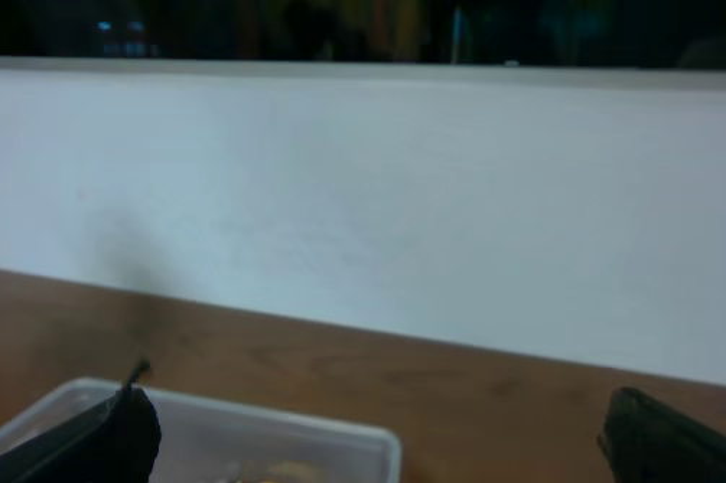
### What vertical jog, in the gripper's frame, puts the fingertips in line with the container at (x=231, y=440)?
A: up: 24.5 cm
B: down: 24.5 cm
B

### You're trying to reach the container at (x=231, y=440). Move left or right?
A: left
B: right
A

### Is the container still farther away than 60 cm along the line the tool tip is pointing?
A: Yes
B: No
B

